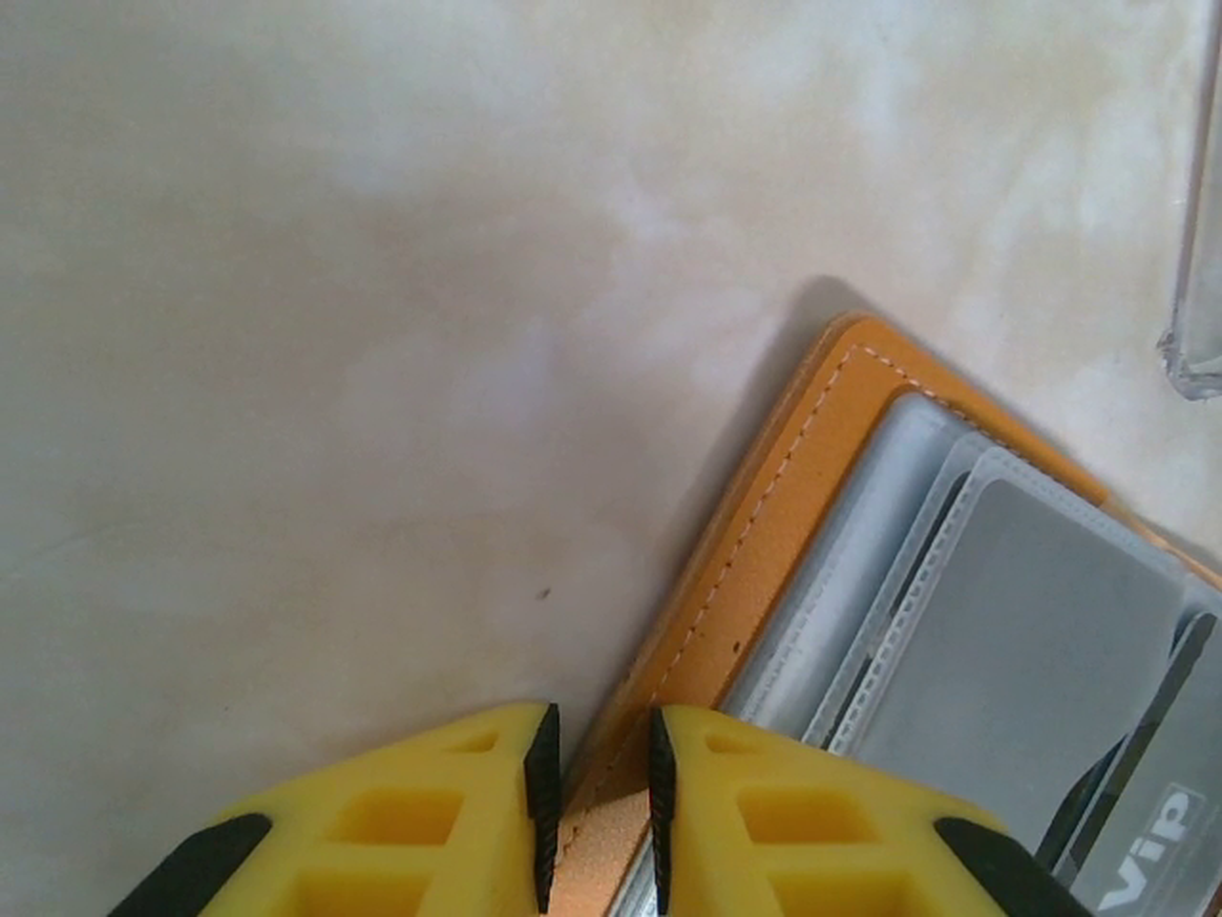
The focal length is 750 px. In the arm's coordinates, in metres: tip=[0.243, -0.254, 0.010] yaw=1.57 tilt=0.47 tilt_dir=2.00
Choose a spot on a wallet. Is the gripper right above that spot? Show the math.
Wallet: at (863, 533)
Spot straight below the gripper: (604, 739)
Offset right in the image: about 0.029 m
Offset up in the image: about 0.026 m
Image right, in the arm's axes = (cos(yaw), sin(yaw)) = (cos(1.57), sin(1.57)) = (0.001, 1.000)
Image up, in the arm's axes = (-sin(yaw), cos(yaw)) = (-1.000, 0.001)
Move = offset right * image right + offset up * image up = 0.029 * (0.001, 1.000) + 0.026 * (-1.000, 0.001) = (-0.026, 0.029) m
New position = tip + move = (0.243, -0.254) + (-0.026, 0.029) = (0.217, -0.225) m
Length of the move = sqrt((-0.026)^2 + 0.029^2) = 0.039 m
Lined up (within 0.02 m)? 0.039 >= 0.02, so no
